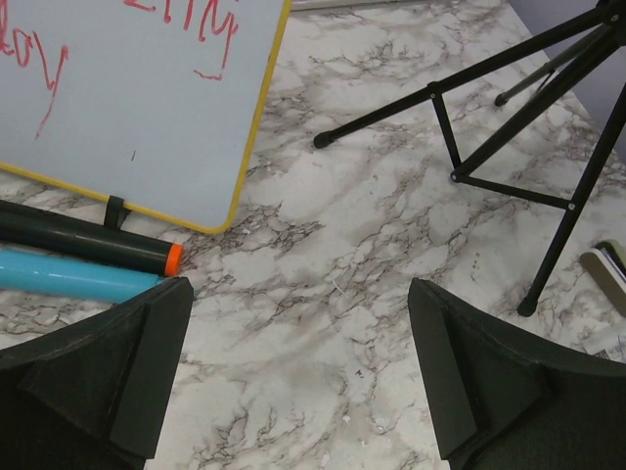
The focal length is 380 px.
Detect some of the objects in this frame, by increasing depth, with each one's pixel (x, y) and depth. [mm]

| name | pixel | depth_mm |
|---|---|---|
| light blue marker | [19, 270] | 326 |
| whiteboard with yellow frame | [156, 106] | 331 |
| black marker | [21, 224] | 339 |

